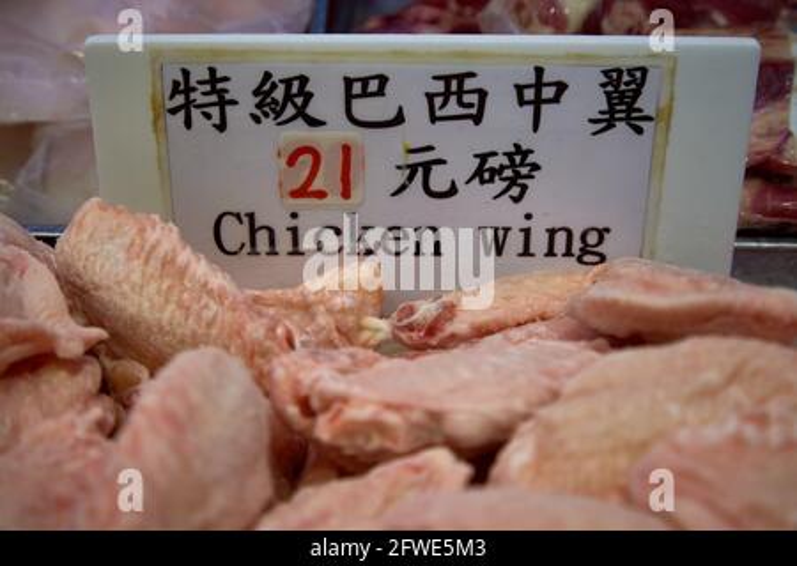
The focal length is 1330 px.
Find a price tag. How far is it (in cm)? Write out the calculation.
Location: (427, 147)
Opposite edges: (98, 142), (741, 158)
Size in pixels = √((741 − 98)² + (158 − 142)²) = 643 px
Real size ≈ 22.0 cm
Depth = focal length × real size / size in pixels = 1330 × 22.0 / 643 = 45.5 cm
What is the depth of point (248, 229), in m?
0.47
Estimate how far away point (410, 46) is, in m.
0.44
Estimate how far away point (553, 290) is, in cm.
45.1
